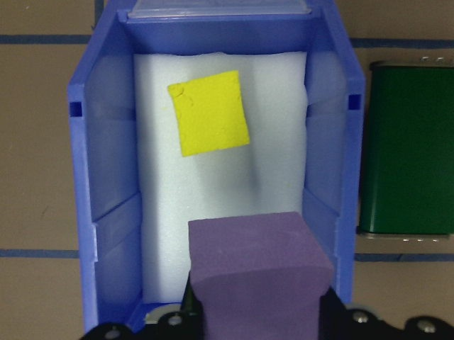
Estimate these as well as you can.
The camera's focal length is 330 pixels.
Question: Which statement about distance from the camera is false: the yellow foam block at (x=207, y=103) is nearer or the purple block at (x=262, y=270) is nearer?
Answer: The yellow foam block is nearer

Question: With one ping from a sonar on the camera, would it pick up the echo off the purple block at (x=262, y=270) after the one off the yellow foam block at (x=207, y=103)?
Answer: No

